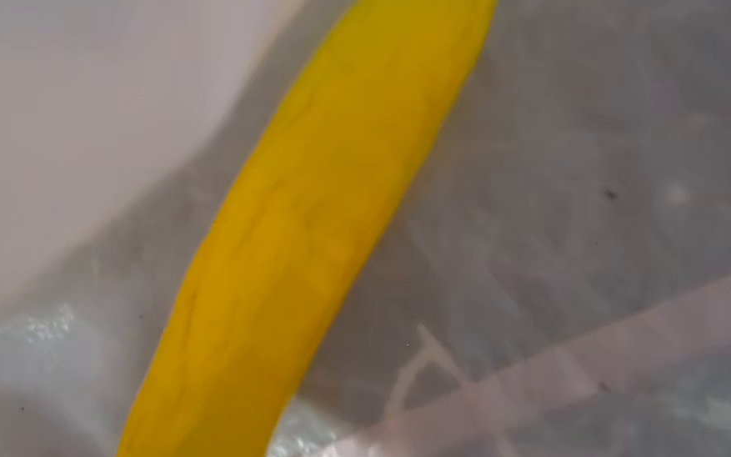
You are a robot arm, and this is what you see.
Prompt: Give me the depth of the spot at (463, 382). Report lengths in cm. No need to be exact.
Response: roughly 12 cm

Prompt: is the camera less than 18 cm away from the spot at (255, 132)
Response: yes

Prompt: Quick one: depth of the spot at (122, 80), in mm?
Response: roughly 119 mm

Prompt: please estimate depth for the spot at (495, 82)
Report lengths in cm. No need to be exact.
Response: roughly 11 cm

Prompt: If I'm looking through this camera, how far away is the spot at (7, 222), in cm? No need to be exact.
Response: roughly 13 cm

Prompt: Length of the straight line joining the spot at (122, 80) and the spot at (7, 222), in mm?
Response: roughly 49 mm

